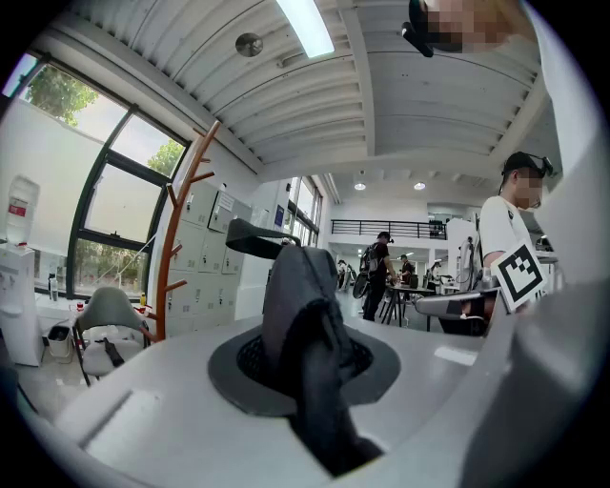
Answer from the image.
Operator: Estimate the real-world distance between the surface at (383,253) and the surface at (193,304).
Robot: 8.5 ft
Operator: Which has the larger distance to the camera, the surface at (407,184) or the surface at (382,260)?
Robot: the surface at (407,184)
Operator: What's the depth to the surface at (383,253)?
Robot: 6.9 ft
Operator: Please tell me the depth of the surface at (404,122) as seen from the camera.
Robot: 4.0 ft
Operator: Need depth of the surface at (193,304) from the camera.
Robot: 3.8 ft
